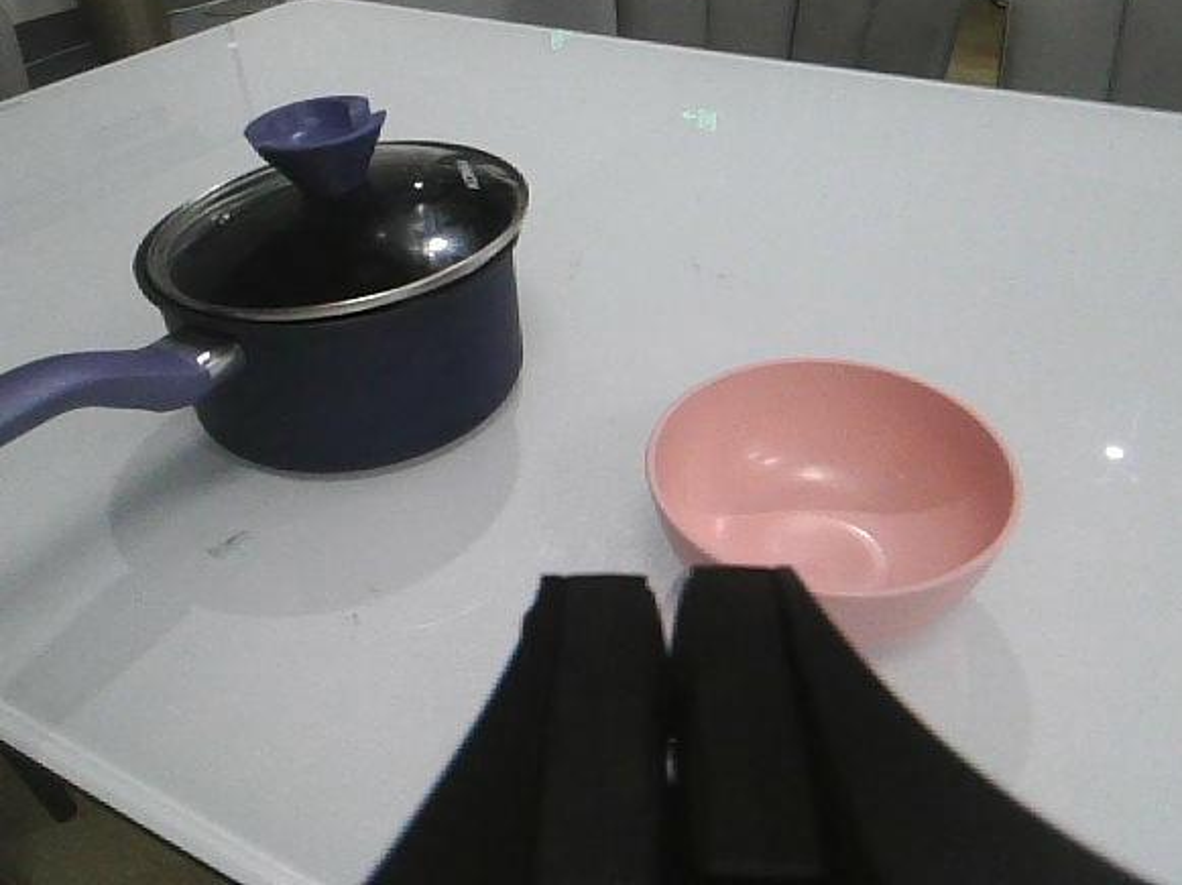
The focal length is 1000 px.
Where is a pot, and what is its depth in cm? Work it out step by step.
Pixel: (296, 279)
Edges: (252, 459), (285, 107)
Apparent size = √((285 − 252)² + (459 − 107)²) = 354 px
Actual size ≈ 15.9 cm
Depth = focal length × actual size / apparent size = 1000 × 15.9 / 354 = 44.9 cm
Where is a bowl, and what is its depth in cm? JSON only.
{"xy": [835, 468], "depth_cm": 42.7}
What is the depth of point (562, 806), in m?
0.074
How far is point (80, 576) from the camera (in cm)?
41.0
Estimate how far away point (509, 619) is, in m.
0.387
